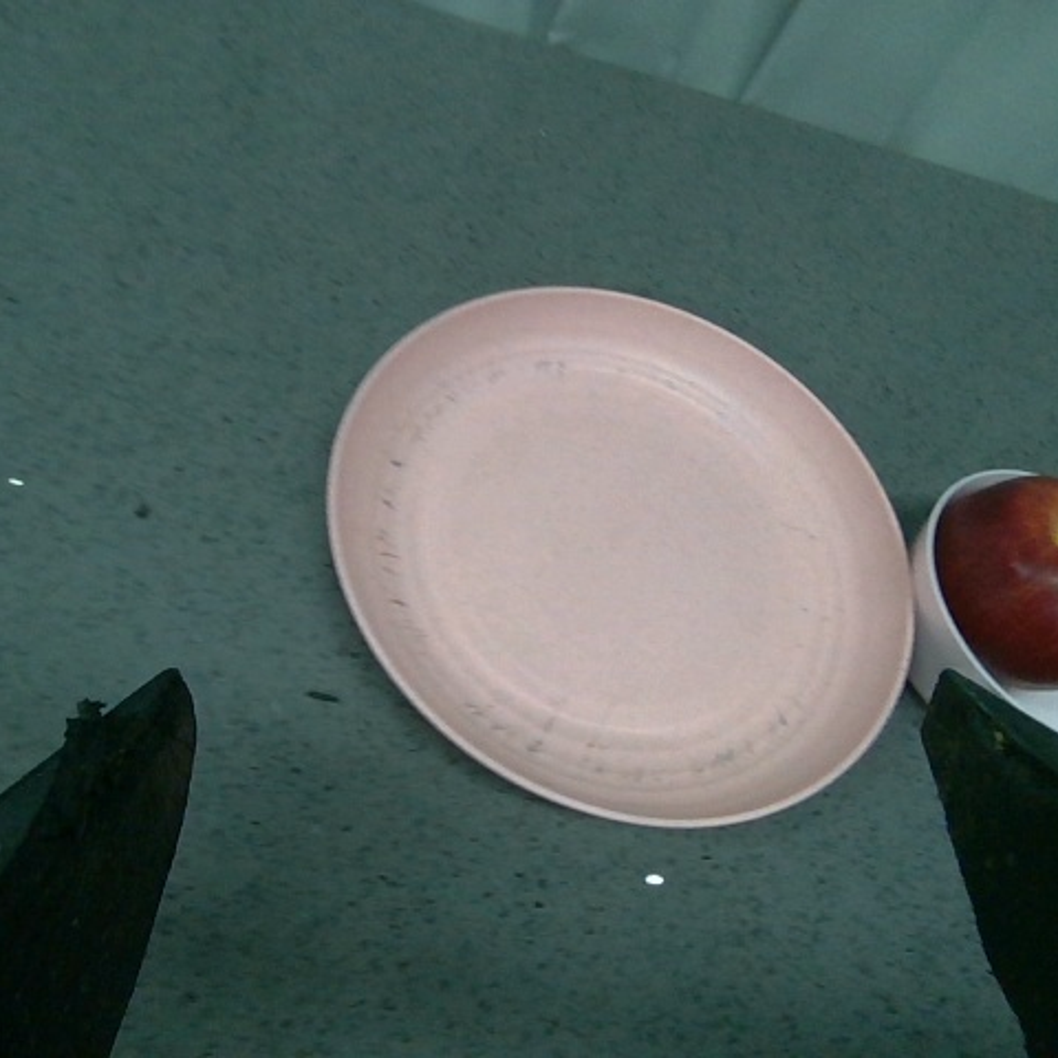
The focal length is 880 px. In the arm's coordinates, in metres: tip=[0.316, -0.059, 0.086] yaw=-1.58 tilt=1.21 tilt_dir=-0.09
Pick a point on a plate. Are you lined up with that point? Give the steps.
Plate: at (616, 554)
Where the gripper would land if it went straight down: (354, 1022)
Gap right in the image ≈ 0.086 m
Gap up in the image ≈ 0.163 m
Image right, in the arm's axes = (cos(yaw), sin(yaw)) = (cos(-1.58), sin(-1.58)) = (-0.009, -1.000)
Image up, in the arm's axes = (-sin(yaw), cos(yaw)) = (1.000, -0.009)
Move = gap right * image right + gap up * image up = 0.086 * (-0.009, -1.000) + 0.163 * (1.000, -0.009) = (0.162, -0.087) m
Target = tip + move = (0.316, -0.059) + (0.162, -0.087) = (0.478, -0.146) m
Distance to move = sqrt(0.162^2 + (-0.087)^2) = 0.184 m
Lined up (within 0.02 m)? 0.184 >= 0.02, so no
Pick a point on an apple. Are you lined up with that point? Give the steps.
Apple: at (1050, 578)
Where the gripper would land if it went straight down: (354, 1022)
Gap right in the image ≈ 0.223 m
Gap up in the image ≈ 0.132 m
Image right, in the arm's axes = (cos(yaw), sin(yaw)) = (cos(-1.58), sin(-1.58)) = (-0.009, -1.000)
Image up, in the arm's axes = (-sin(yaw), cos(yaw)) = (1.000, -0.009)
Move = gap right * image right + gap up * image up = 0.223 * (-0.009, -1.000) + 0.132 * (1.000, -0.009) = (0.130, -0.224) m
Target = tip + move = (0.316, -0.059) + (0.130, -0.224) = (0.446, -0.283) m
Distance to move = sqrt(0.130^2 + (-0.224)^2) = 0.259 m
Lined up (within 0.02 m)? 0.259 >= 0.02, so no
